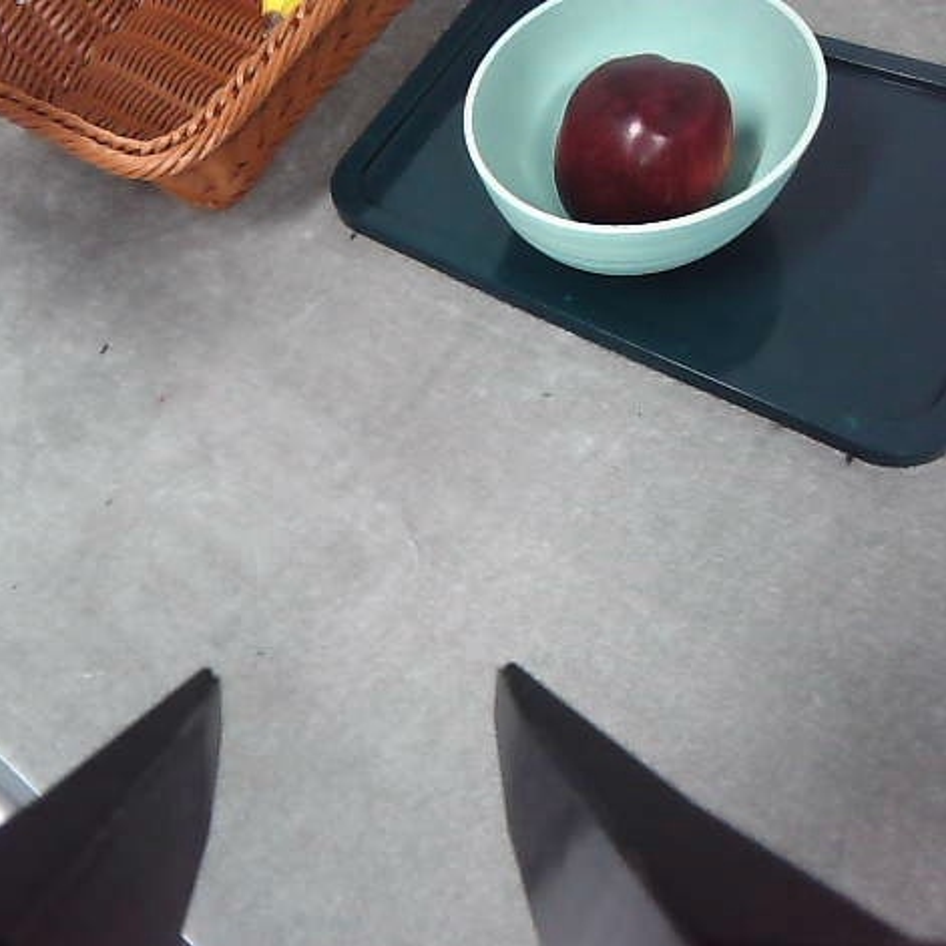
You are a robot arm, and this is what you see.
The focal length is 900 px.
Input: Please say distance from gripper finger tip until the plum @ (x=643, y=137).
Output: 0.255 m.
Input: how far in front of the tool tip is the dark tray @ (x=820, y=342), along the approach
Output: 0.211 m.
Input: Calculate the end-effector-frame translation, excluding approach, that aligns the gripper with the dark tray @ (x=820, y=342).
Output: Right by 0.163 m and up by 0.001 m.
